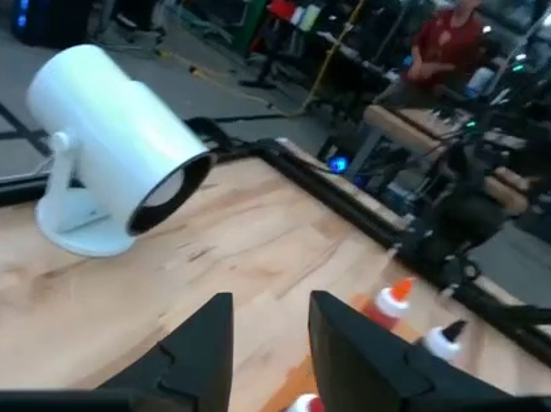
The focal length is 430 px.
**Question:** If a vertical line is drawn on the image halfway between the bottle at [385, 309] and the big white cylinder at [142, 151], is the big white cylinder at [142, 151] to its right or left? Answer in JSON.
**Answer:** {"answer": "left"}

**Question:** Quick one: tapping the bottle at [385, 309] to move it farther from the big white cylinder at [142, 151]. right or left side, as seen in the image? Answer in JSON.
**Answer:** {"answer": "left"}

